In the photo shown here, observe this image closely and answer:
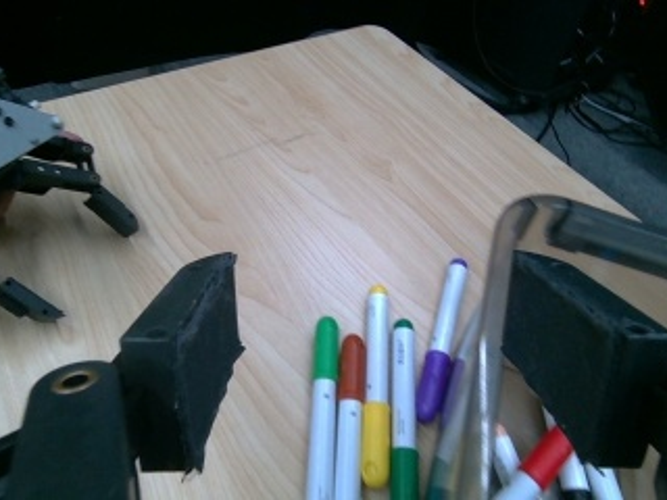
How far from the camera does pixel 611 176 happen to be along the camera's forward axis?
1.513 metres

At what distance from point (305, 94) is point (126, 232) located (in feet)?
0.827

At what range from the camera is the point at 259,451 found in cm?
26.8

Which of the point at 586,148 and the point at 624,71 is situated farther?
the point at 624,71

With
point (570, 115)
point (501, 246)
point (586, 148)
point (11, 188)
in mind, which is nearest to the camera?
point (501, 246)

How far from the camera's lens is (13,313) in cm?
28.1

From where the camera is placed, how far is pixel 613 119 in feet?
5.643

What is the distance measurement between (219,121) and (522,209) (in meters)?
0.321

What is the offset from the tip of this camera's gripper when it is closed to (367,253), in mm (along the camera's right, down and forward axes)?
(19, -4, 257)

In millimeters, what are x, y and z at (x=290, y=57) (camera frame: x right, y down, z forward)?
(-51, -228, 535)

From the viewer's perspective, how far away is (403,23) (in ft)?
5.042

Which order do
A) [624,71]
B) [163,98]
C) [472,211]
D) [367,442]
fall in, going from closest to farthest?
[367,442] → [472,211] → [163,98] → [624,71]

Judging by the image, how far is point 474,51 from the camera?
5.168 feet

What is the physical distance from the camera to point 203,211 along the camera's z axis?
0.377m

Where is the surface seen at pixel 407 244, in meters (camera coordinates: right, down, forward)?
(0.062, -0.004, 0.379)

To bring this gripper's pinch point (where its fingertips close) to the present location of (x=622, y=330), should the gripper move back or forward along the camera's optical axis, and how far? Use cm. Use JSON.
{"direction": "back", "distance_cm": 4.4}

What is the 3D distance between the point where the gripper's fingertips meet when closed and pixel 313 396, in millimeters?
189

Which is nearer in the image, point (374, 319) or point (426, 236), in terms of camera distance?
point (374, 319)

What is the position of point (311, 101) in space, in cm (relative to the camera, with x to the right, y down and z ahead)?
(-2.4, -16.1, 48.8)

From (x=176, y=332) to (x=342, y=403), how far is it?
228 mm

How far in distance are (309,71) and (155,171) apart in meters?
0.225

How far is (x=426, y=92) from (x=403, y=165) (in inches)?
5.33

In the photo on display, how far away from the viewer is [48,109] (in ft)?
1.422

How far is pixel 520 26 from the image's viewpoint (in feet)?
4.763

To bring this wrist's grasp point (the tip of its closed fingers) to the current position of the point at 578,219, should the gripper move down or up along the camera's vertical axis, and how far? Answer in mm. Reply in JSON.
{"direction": "up", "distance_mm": 23}

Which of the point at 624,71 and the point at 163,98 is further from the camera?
the point at 624,71

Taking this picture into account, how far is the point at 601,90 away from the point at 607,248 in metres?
1.939
